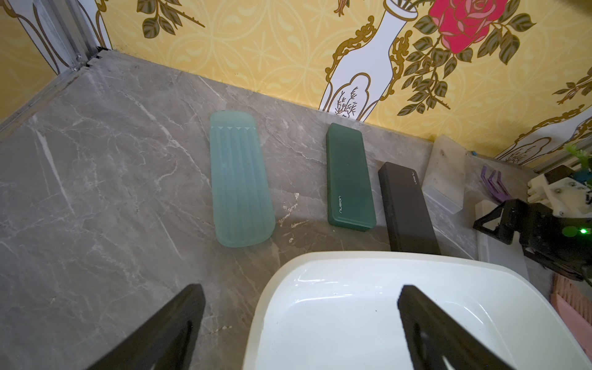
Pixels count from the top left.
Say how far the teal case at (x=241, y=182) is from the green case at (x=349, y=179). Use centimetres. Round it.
About 17 centimetres apart.

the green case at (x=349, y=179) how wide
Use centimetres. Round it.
Just about 8 centimetres.

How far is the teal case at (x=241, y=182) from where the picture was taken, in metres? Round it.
0.30 metres, roughly.

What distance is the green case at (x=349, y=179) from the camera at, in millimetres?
342 millimetres from the camera.

